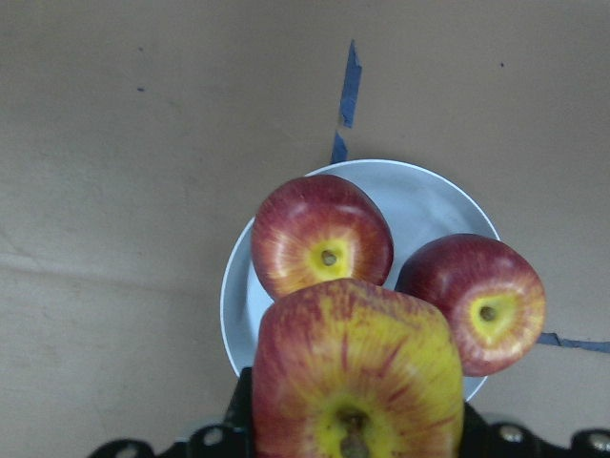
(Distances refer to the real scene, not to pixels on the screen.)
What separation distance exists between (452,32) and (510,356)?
0.192m

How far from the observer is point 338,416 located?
122 millimetres

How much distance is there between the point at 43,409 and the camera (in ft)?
0.939

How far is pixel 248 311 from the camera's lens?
280 millimetres

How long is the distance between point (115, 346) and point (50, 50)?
18.5cm

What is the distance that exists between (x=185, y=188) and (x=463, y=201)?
171 millimetres

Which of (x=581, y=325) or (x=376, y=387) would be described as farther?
(x=581, y=325)

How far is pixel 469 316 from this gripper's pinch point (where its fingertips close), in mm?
96

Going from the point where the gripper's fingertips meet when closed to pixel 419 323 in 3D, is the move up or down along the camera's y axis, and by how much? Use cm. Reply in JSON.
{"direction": "up", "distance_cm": 3.2}

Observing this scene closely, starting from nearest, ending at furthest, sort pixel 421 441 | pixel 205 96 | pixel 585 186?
pixel 421 441 → pixel 205 96 → pixel 585 186

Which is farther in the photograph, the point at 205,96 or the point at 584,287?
the point at 584,287

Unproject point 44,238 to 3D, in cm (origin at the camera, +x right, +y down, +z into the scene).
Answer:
(-16.2, 0.5, 27.3)

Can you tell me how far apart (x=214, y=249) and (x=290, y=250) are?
0.279ft

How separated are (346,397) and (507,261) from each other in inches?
5.65

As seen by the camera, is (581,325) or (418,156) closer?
(418,156)

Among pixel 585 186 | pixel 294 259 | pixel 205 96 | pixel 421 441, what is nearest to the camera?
pixel 421 441

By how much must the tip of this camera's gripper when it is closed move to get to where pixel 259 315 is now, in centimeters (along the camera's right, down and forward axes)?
(-4.2, -0.4, 12.1)

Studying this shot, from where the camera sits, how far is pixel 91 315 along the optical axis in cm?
28.0

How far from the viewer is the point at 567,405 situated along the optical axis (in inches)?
12.18

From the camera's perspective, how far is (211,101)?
0.882 ft

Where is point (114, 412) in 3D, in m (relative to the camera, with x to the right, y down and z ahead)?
(-0.125, 0.119, 0.289)

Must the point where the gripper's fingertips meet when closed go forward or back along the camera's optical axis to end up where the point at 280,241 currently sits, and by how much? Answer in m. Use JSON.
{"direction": "forward", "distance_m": 0.052}

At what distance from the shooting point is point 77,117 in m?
0.265

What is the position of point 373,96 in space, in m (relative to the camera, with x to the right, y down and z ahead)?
(0.041, -0.083, 0.274)

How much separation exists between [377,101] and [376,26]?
0.045 meters

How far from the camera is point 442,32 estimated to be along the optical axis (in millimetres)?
272

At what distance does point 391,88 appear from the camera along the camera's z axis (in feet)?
0.900
